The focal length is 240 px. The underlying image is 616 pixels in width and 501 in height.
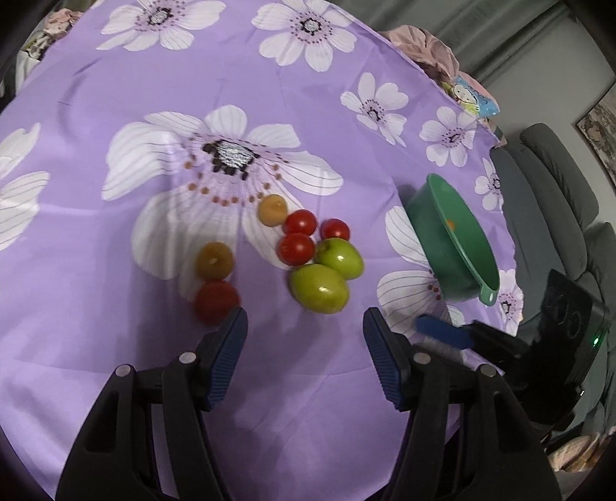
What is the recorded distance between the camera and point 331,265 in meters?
0.19

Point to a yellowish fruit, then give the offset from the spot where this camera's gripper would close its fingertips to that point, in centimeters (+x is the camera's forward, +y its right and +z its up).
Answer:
[272, 209], offset (6.3, -3.0, 7.0)

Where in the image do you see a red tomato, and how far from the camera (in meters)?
(215, 301), 0.131 meters

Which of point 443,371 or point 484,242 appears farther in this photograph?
point 484,242

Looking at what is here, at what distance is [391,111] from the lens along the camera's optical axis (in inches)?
22.54

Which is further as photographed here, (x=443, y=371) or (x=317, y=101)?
(x=317, y=101)

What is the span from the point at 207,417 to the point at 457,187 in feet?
2.93

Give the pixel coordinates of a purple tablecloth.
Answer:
(115, 347)

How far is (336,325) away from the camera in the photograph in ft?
0.63

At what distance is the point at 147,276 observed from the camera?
0.361 ft

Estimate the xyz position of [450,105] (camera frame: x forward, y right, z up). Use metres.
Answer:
(0.548, 0.455, 0.469)

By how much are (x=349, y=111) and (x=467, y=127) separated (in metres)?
0.46

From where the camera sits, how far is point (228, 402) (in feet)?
0.39

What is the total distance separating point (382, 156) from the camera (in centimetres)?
41.1

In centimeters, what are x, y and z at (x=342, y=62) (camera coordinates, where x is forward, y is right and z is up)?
(42.8, 8.0, 45.6)

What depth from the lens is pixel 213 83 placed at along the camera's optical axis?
26.3cm

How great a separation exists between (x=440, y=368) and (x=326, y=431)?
4.70 inches

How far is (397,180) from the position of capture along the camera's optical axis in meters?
0.39

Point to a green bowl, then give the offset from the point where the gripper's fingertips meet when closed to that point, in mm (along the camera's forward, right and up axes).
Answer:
(431,220), offset (126, 148, 73)

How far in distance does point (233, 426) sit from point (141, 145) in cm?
20.6

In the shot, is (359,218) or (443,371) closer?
(443,371)
